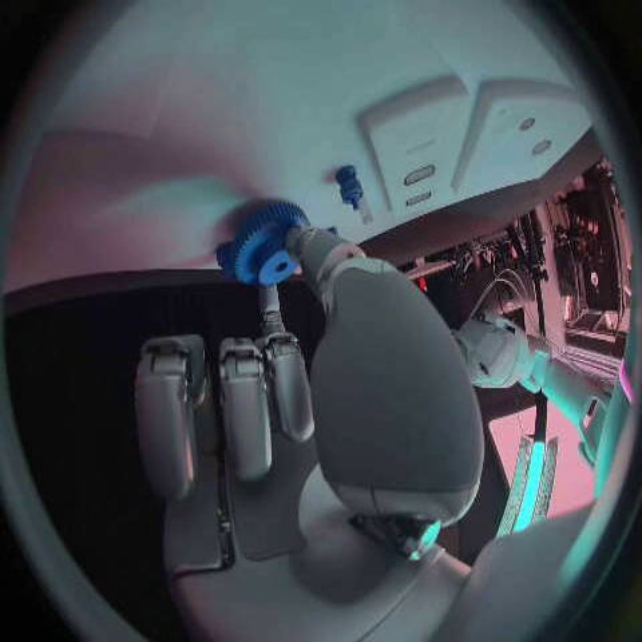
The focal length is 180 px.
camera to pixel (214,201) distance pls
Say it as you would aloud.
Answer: Eight centimetres
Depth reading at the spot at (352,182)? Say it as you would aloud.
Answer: Nine centimetres
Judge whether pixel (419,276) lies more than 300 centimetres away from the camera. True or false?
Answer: False
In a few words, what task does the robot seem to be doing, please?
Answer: Handling a gear
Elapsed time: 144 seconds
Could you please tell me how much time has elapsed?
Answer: The elapsed time is 144 seconds.
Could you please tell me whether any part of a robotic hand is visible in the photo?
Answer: Yes, a robotic hand is visible in the photo.
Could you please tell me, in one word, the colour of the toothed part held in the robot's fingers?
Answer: Blue
